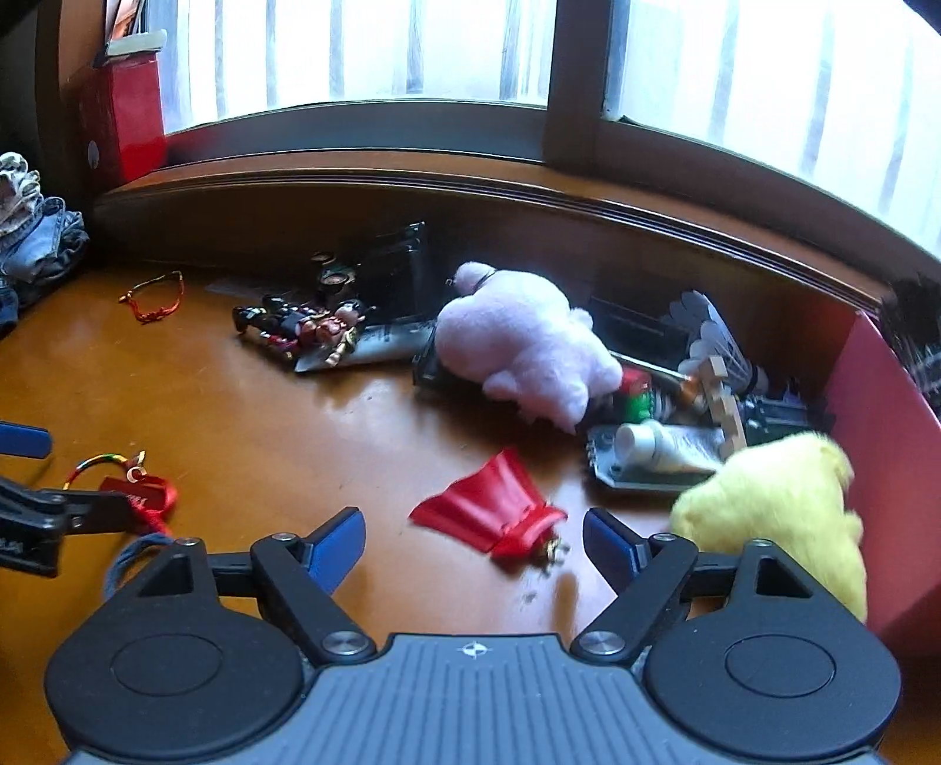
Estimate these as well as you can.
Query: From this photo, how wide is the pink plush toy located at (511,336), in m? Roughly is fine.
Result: 0.09 m.
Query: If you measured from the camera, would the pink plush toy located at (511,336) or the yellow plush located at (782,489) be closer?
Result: The yellow plush.
